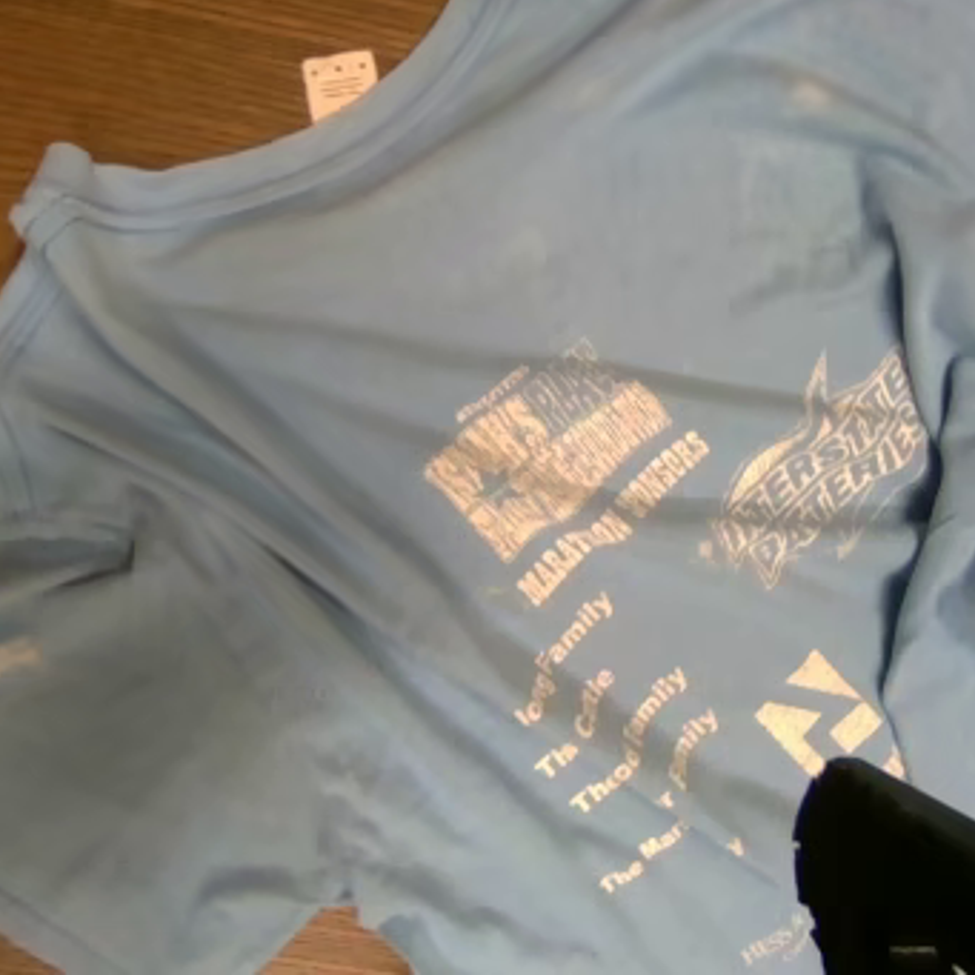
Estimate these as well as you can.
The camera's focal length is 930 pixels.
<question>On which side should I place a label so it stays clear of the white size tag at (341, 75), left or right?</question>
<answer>right</answer>
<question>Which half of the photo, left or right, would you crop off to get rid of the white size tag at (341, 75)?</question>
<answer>left</answer>
